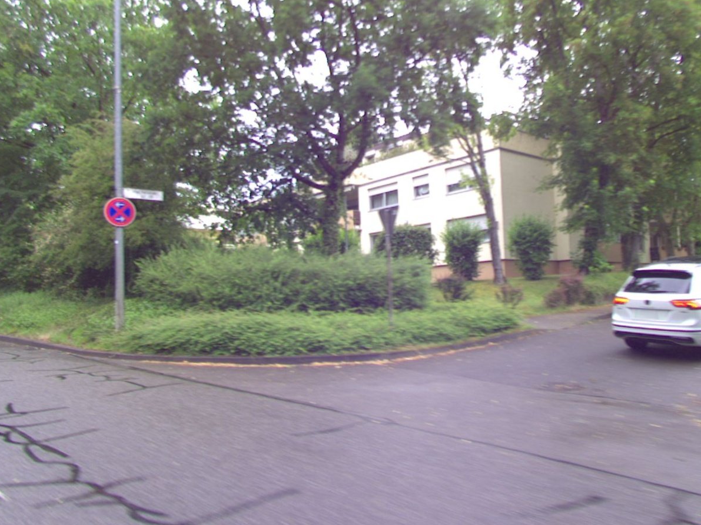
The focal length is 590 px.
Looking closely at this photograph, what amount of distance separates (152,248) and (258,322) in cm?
744

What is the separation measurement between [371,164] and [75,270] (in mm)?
22172

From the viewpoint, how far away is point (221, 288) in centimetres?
1261

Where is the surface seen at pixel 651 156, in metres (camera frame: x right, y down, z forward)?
(11.28, -3.87, 21.19)

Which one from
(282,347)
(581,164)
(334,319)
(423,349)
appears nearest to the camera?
(282,347)

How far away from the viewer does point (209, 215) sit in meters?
20.4

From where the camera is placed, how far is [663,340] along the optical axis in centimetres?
937

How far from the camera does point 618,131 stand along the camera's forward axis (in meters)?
23.7

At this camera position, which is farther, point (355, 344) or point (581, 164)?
point (581, 164)

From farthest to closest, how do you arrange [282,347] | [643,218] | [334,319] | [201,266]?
[643,218]
[201,266]
[334,319]
[282,347]

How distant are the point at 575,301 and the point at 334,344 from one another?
404 inches

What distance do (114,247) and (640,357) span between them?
13.0 meters

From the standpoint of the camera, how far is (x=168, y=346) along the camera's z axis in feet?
36.4

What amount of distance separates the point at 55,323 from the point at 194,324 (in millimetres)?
5969

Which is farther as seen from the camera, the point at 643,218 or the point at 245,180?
the point at 643,218

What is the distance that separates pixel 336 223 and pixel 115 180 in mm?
6195

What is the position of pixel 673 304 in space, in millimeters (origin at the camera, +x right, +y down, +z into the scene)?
(5358, 679, 9405)

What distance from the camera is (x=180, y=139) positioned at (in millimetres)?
18872

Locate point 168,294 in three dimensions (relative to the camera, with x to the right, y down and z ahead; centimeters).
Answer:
(-419, 73, 1391)

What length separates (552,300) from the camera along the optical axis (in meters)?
17.5

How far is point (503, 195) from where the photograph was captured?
29.3 m

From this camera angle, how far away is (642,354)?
9.94 metres
